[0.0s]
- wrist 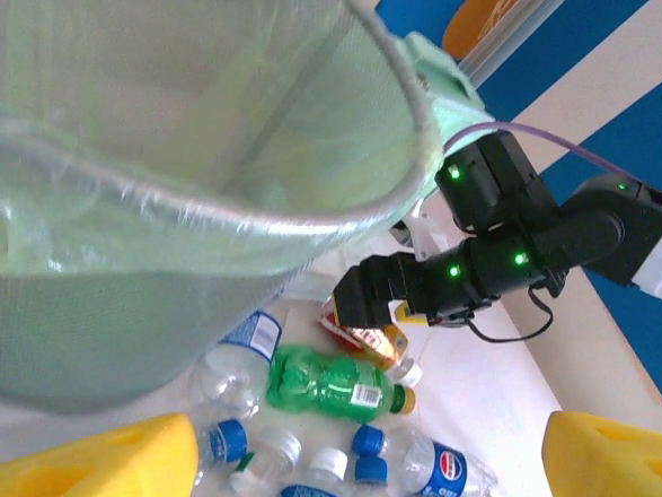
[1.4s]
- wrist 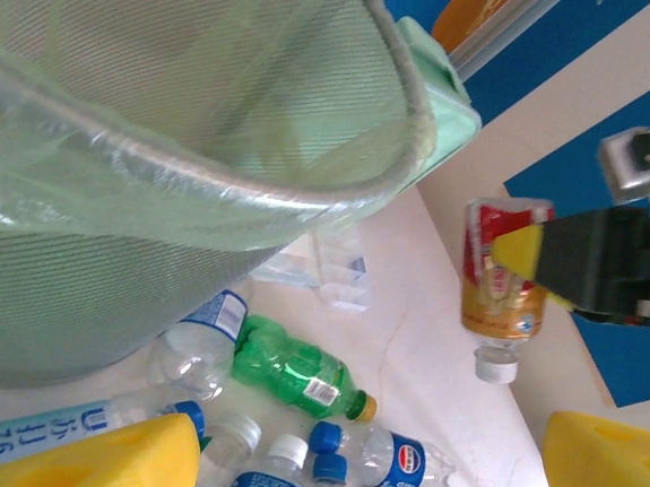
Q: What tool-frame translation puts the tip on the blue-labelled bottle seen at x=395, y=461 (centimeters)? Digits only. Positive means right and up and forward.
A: (+2.8, -27.6, +23.3)
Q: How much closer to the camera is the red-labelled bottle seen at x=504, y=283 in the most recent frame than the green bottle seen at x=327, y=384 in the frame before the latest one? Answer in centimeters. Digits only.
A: 10.6
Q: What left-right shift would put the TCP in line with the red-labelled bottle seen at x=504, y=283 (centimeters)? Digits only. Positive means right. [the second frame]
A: +9.2
